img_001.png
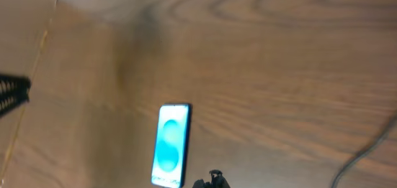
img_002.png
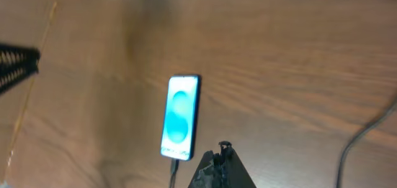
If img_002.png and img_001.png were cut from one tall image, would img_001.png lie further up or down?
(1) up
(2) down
1
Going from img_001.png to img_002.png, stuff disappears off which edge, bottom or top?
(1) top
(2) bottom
1
